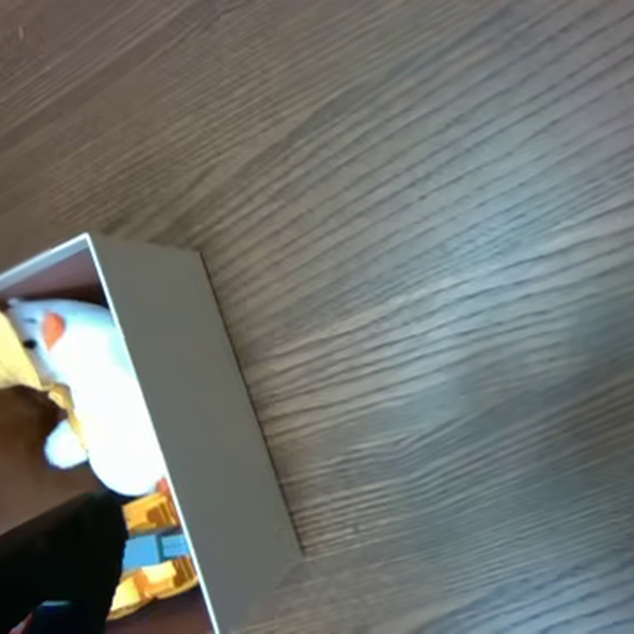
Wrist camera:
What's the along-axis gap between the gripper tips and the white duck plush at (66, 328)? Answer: 19.7 centimeters
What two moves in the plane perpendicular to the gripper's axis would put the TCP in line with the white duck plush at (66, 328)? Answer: left 16.9 centimeters, then down 6.0 centimeters
